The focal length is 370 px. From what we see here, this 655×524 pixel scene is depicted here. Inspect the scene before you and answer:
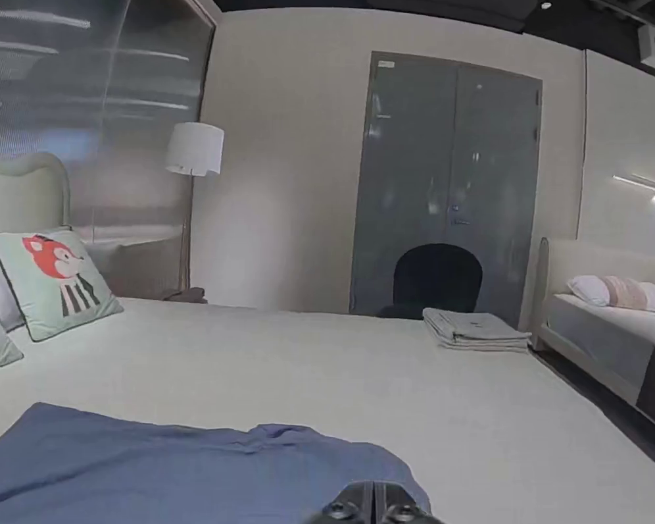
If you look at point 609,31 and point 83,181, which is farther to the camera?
point 609,31

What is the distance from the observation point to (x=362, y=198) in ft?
9.565

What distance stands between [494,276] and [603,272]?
3.052 feet

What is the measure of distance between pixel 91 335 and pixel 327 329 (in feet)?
2.447

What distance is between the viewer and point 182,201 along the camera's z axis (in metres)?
2.909

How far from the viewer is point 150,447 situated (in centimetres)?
46.9

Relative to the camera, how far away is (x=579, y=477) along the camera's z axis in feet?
1.308

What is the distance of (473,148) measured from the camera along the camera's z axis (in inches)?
109.95

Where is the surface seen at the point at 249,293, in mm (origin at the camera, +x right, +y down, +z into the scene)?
(-647, 251, 3061)

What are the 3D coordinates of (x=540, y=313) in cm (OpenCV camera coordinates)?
(170.9, 37.8, 266.3)

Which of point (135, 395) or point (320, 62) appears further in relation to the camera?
point (320, 62)

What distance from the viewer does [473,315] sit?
1296mm

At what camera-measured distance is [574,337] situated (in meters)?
2.094

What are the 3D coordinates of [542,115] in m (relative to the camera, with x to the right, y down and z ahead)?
(1.737, -1.312, 2.683)

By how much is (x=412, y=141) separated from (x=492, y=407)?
2.539 metres

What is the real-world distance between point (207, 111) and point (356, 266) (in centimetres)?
184.0

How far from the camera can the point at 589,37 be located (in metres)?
2.573

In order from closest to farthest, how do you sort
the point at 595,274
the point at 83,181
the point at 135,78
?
the point at 83,181
the point at 135,78
the point at 595,274

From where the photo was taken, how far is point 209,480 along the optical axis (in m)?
0.410

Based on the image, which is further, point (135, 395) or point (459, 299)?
point (459, 299)

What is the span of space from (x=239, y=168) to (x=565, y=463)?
298.2cm

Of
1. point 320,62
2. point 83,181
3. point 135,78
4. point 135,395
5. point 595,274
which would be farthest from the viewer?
point 320,62

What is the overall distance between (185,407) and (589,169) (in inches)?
133.74
